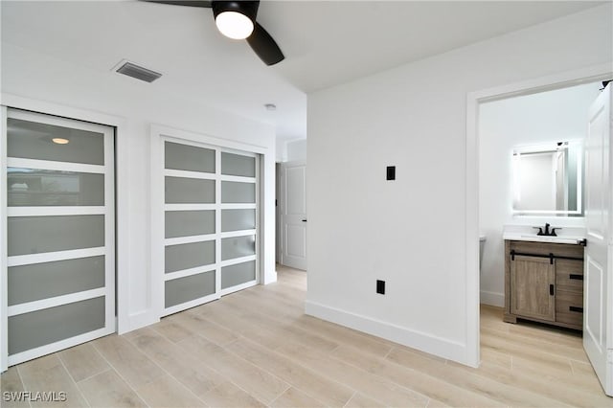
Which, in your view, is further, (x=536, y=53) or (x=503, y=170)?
(x=503, y=170)

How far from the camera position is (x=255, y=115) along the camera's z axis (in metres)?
3.82

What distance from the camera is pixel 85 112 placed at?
96.0 inches

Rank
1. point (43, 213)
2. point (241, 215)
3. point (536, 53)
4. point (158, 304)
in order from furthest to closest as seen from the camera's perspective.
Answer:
point (241, 215)
point (158, 304)
point (43, 213)
point (536, 53)

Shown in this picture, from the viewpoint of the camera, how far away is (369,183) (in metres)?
2.67

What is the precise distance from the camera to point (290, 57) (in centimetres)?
234

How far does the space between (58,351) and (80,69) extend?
2434 millimetres

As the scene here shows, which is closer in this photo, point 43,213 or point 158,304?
point 43,213

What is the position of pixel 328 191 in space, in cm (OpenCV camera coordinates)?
(23, -14, 296)

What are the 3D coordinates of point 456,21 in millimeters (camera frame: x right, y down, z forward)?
(1014, -1235, 1867)

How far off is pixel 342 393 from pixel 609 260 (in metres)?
1.91

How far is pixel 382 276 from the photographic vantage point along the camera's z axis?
259 cm

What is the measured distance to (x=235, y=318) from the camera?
2.99m

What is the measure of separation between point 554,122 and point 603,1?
1.67 meters

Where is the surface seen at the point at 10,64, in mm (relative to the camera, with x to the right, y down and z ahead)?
(-2237, -1051, 2082)

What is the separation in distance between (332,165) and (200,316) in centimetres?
220

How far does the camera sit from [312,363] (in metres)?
2.14

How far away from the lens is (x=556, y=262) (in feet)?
8.65

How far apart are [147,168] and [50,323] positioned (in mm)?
1563

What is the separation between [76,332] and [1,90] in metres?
2.04

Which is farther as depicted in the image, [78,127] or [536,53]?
[78,127]

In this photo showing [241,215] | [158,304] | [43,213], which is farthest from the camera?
[241,215]

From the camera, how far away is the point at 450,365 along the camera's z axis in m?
2.10
